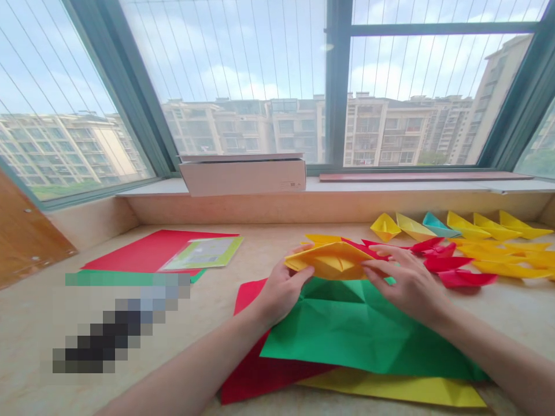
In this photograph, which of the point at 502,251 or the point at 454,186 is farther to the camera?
the point at 454,186

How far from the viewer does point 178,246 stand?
24.30 inches

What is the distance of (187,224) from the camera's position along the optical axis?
76.5cm

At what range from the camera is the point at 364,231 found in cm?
55.8

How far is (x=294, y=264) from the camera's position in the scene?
29.7 cm

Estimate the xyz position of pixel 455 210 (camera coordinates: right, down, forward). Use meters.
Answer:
(0.633, 0.011, 0.538)

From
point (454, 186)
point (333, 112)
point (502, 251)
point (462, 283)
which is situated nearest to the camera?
point (462, 283)

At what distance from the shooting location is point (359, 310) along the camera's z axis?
28.5 cm

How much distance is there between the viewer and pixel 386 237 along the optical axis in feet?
1.590

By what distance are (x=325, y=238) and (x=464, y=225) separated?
0.454 meters

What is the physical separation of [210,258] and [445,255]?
594 millimetres

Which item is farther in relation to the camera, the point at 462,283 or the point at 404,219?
the point at 404,219

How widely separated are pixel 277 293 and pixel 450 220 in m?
0.631

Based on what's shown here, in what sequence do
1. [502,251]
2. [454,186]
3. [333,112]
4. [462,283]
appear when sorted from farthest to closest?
[333,112]
[454,186]
[502,251]
[462,283]

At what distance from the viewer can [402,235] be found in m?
0.524

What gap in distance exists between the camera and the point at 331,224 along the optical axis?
2.119 feet

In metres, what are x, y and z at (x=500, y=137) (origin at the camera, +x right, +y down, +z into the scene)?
(0.968, -0.411, 0.609)

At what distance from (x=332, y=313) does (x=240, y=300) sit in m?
0.167

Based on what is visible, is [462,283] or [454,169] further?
[454,169]

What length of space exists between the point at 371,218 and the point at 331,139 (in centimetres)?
46.4

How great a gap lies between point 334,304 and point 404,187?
56.3cm

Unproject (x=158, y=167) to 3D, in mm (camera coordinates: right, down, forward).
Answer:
(-507, -237, 927)

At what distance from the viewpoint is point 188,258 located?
0.541 metres
